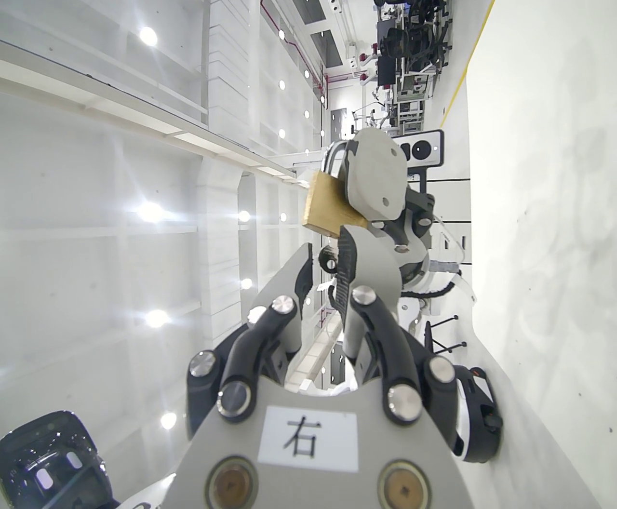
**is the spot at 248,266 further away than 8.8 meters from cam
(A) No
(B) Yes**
A

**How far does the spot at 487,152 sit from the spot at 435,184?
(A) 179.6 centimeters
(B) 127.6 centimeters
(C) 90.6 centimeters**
A

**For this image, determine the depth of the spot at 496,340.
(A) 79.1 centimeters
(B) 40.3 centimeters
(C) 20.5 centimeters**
B

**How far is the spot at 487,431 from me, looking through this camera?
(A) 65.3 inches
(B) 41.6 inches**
A

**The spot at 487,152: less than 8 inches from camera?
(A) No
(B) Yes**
A

